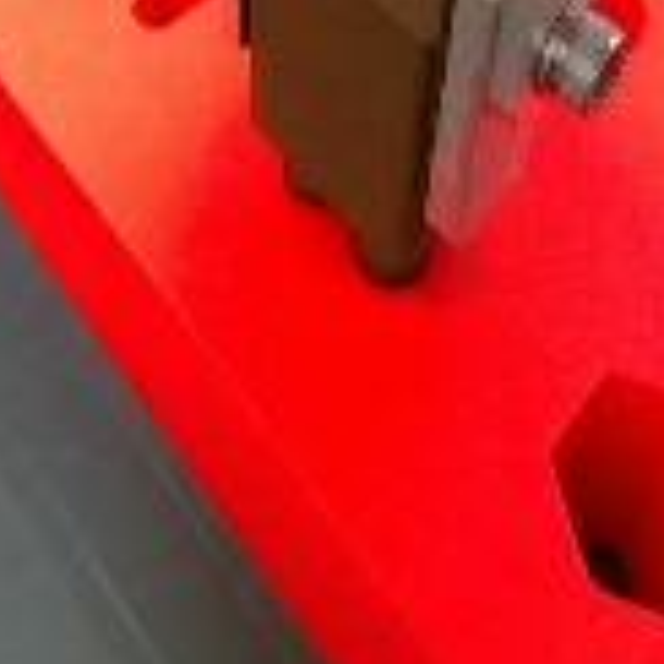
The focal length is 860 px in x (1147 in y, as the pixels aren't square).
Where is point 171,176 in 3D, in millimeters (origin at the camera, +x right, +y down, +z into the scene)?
(-32, -23, 167)

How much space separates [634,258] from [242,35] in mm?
83

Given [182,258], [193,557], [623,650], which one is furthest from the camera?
[193,557]

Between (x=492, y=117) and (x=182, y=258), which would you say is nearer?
(x=492, y=117)

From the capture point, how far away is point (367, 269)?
0.517 feet

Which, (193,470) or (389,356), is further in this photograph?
(193,470)

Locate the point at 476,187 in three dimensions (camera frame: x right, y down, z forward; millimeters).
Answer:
(21, -16, 127)

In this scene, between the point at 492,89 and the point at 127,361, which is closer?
the point at 492,89

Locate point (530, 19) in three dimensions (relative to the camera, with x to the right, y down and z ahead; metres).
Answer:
(0.025, -0.030, 0.107)

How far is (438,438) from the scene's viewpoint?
0.486 feet

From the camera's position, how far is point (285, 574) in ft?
0.56

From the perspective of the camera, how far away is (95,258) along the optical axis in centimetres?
17.7

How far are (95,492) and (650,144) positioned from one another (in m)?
0.13

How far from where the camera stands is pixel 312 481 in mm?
143

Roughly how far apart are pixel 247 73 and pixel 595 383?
85 mm

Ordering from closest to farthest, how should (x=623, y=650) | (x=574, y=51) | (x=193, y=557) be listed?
(x=574, y=51)
(x=623, y=650)
(x=193, y=557)

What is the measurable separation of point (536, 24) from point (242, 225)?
2.83 inches

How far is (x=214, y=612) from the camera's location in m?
0.18

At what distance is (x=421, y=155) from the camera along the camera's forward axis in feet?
0.42

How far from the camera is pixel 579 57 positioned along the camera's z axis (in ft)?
0.36

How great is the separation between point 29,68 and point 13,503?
7.1 cm

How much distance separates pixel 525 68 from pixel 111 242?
0.288 feet

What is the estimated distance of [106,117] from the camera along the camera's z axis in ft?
0.56
